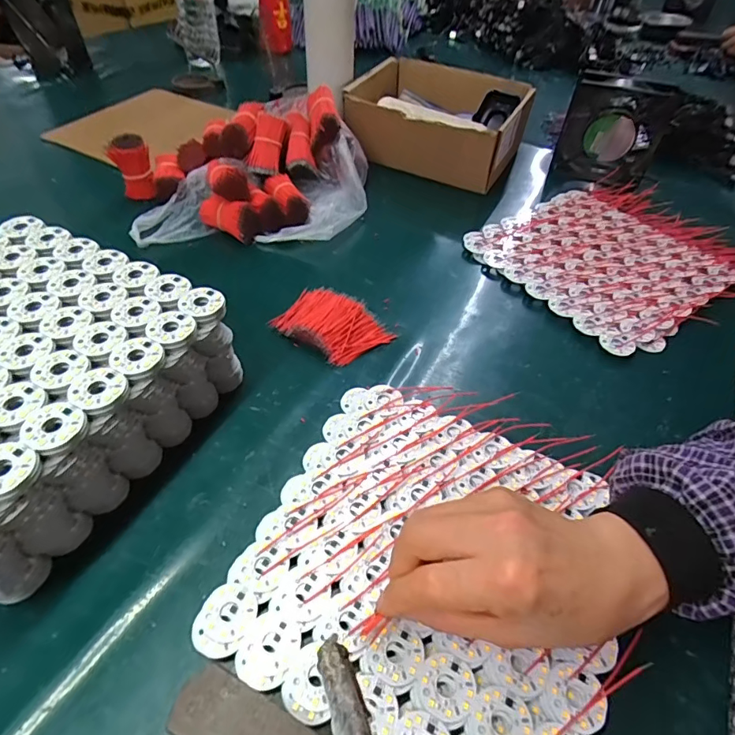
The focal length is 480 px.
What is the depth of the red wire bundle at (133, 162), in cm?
56.5
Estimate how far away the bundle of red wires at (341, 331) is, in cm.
44.9
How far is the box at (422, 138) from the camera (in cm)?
68.2
